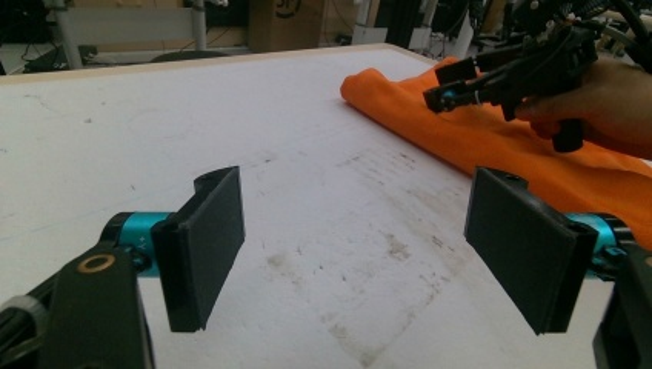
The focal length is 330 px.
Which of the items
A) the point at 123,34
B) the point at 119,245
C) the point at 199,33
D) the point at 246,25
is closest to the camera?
the point at 119,245

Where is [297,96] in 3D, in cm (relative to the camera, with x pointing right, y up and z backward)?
(-3.2, 10.0, -37.7)

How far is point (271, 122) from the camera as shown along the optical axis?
318mm

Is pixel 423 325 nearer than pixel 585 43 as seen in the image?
Yes

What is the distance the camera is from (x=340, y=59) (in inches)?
20.59

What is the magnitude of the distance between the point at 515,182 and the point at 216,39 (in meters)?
2.712

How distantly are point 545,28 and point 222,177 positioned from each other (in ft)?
0.979

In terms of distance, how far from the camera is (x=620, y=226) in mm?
77

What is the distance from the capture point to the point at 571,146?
12.08 inches

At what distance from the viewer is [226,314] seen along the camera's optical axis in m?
0.157

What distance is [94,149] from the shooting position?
0.240 m

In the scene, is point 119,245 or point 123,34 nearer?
point 119,245

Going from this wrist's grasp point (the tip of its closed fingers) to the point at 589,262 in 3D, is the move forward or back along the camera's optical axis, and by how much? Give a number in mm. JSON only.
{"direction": "back", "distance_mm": 46}

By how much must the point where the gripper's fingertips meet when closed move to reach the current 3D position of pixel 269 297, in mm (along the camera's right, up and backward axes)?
(-38, -49, -54)

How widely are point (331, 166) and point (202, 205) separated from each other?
7.73 inches

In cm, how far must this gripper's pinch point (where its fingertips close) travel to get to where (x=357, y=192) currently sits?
13.6

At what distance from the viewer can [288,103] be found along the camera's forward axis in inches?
13.99

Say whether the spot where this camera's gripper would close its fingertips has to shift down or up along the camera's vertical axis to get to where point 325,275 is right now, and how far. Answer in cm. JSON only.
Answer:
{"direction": "down", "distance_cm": 4.3}

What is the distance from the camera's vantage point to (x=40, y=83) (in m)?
0.305

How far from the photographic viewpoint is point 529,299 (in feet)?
0.258

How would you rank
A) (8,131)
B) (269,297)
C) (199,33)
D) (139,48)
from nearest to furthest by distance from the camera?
(269,297) < (8,131) < (199,33) < (139,48)

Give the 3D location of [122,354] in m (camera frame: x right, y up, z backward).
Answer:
(-0.028, -0.023, -0.045)

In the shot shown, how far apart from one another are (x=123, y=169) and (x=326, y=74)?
11.84 inches

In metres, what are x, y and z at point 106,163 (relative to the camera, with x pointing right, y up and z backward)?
(-0.152, 0.014, -0.229)

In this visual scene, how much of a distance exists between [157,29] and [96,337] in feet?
6.316

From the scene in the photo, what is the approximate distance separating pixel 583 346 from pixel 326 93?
0.327 meters
